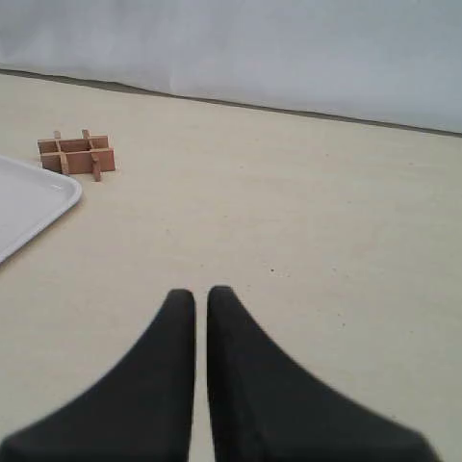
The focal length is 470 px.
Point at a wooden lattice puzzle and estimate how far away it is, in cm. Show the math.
Pixel: (89, 154)
Opposite edges: (38, 145), (113, 159)
Size in pixels = √((113 − 38)² + (159 − 145)²) = 76 px
Real size ≈ 8.8 cm
Distance = focal length × real size / size in pixels = 470 × 8.8 / 76 = 54.4 cm
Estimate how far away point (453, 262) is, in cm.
41.9
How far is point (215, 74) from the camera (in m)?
0.65
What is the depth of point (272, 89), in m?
0.64
